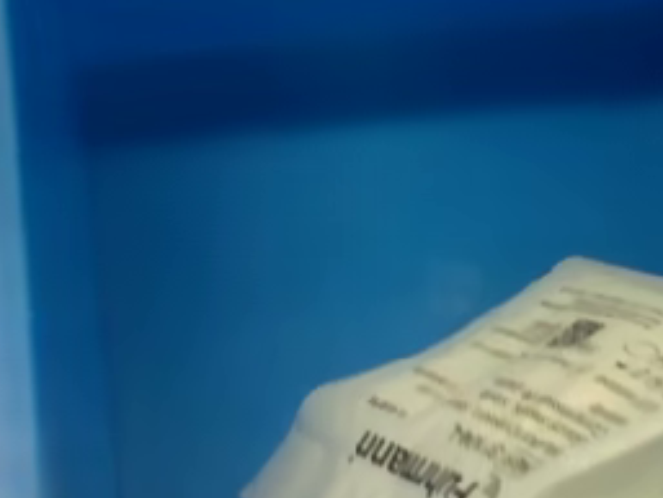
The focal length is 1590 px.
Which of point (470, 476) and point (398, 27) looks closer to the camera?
point (470, 476)

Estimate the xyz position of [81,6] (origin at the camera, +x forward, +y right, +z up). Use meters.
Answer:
(0.296, -0.045, 0.044)

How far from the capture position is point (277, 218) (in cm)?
30.8

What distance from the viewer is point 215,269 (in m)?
0.30

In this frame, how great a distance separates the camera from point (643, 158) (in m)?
0.32

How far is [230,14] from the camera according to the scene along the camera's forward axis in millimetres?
305

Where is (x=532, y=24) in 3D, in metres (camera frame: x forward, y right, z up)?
(0.321, 0.041, 0.046)

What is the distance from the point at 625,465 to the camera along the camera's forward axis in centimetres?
22.5

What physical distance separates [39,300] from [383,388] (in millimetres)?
90

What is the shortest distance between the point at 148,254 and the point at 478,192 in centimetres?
6.5

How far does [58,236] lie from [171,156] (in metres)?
0.10

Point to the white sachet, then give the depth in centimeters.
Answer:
(530, 421), 22.8 centimeters

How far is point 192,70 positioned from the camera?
316 mm

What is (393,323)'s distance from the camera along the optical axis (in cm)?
29.6

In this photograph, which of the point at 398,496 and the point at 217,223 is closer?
the point at 398,496

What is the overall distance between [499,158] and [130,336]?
8.1 cm

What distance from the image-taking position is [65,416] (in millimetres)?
186
